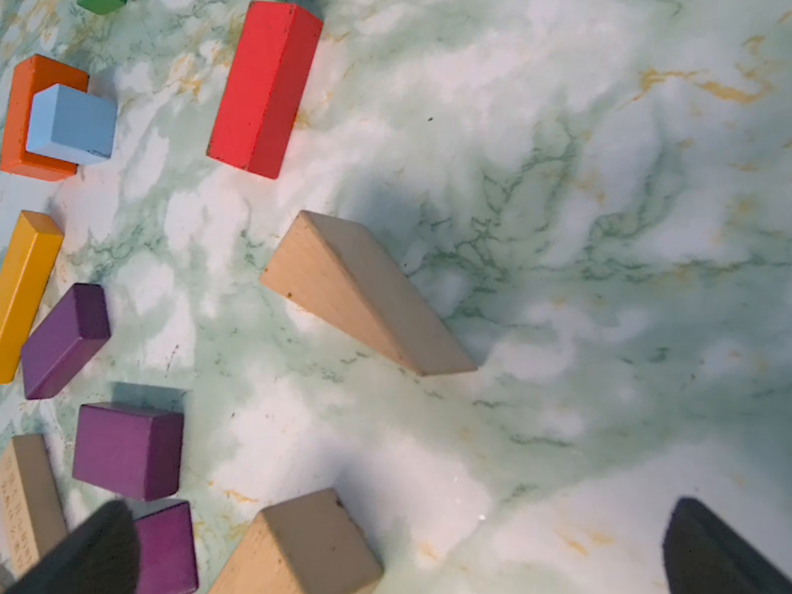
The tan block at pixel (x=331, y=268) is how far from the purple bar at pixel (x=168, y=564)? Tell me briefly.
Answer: Around 5.4 inches, point to point.
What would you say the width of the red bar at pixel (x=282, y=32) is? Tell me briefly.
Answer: roughly 1.2 inches
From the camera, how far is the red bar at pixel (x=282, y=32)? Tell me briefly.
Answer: Looks like 7.8 inches.
